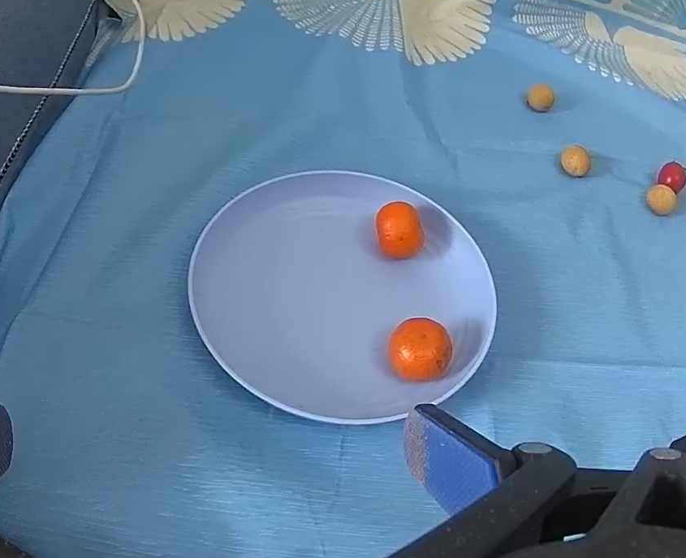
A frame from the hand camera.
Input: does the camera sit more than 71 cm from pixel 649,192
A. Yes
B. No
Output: B
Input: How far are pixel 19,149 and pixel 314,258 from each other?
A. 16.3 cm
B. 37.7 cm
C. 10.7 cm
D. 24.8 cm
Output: D
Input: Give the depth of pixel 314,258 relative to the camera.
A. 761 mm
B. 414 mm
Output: B
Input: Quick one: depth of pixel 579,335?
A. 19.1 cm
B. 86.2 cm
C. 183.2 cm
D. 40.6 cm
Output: D
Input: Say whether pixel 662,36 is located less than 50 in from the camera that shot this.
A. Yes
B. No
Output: A
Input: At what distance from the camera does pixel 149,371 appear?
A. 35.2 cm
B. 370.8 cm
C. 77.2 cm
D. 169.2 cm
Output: A
